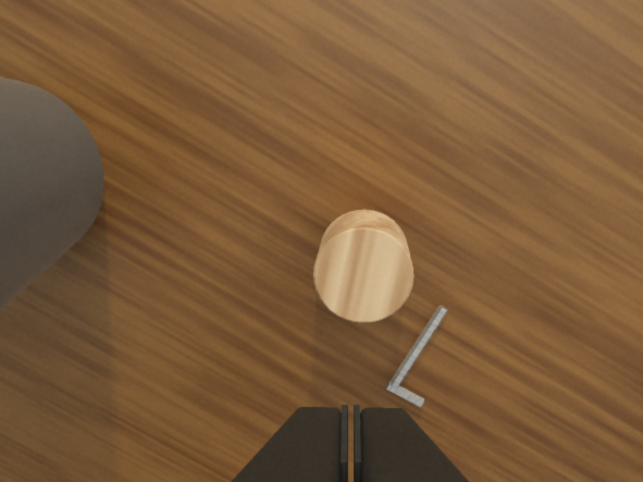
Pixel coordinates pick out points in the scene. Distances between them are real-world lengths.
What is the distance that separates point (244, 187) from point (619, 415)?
144 mm

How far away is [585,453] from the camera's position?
0.202m

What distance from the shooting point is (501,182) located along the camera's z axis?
181 mm

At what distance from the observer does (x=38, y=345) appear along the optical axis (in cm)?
20.7

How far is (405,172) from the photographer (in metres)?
0.182

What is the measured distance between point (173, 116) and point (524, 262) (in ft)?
0.385

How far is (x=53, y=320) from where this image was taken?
20.4 cm

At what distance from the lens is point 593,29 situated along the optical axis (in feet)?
0.552

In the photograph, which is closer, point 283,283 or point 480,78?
point 480,78

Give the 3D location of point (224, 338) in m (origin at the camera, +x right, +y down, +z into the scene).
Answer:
(-0.032, 0.033, 0.201)

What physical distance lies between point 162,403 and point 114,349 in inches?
0.98

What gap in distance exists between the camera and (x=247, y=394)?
20.6cm

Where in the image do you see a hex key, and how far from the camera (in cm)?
[412, 358], 19.5 cm

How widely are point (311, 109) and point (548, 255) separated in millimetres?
86

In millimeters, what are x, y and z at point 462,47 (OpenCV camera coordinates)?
(41, -56, 172)

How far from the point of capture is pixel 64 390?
210 millimetres

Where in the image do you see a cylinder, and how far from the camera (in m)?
[363,267], 0.165 m
